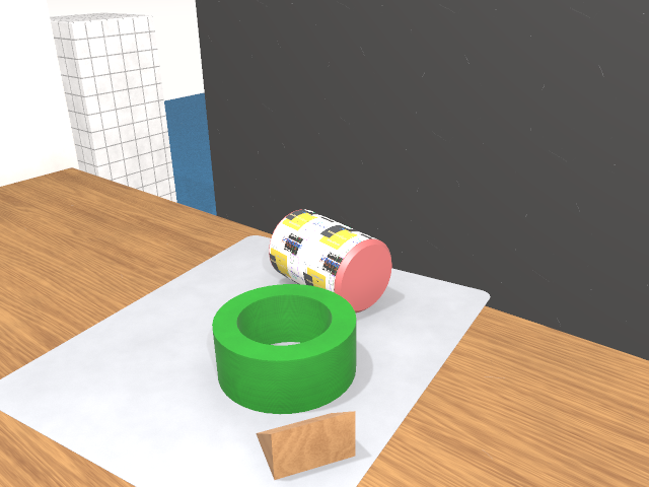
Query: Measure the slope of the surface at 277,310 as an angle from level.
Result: 90°
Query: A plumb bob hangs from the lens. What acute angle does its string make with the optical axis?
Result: 65°
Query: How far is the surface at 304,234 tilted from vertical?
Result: 54°
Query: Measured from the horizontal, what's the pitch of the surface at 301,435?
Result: 90°
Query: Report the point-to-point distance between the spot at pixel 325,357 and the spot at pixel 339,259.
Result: 125 mm
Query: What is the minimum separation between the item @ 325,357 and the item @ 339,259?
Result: 20 mm
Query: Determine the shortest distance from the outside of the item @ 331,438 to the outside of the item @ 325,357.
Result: 9 mm
